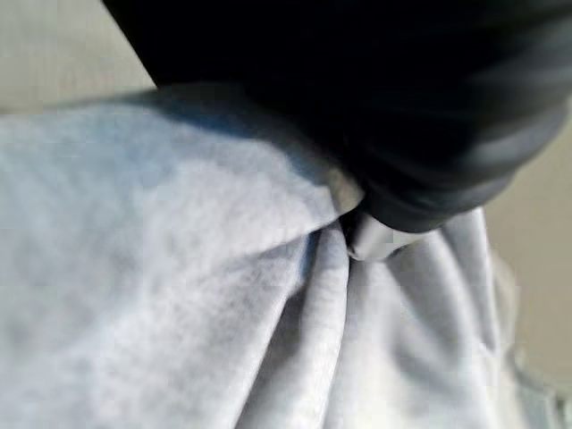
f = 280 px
**For this image, determine the depth of the spot at pixel (160,258). Use inches.**
2.6 inches

**how far is the spot at pixel (114,382) from the spot at pixel (557,23) in real life
Use inches.**
4.5 inches

**How far back from the lens is the spot at pixel (114,382)? Use inches.**
2.6 inches

**How long would a straight line from the spot at pixel (24,136) to the spot at pixel (441,219) be? Use inches.**
4.0 inches

**Who is nearer to the camera, the spot at pixel (143,187) or the spot at pixel (557,23)?**
The spot at pixel (557,23)

**Report the depth value at the spot at pixel (142,166). Use inches.**
2.7 inches

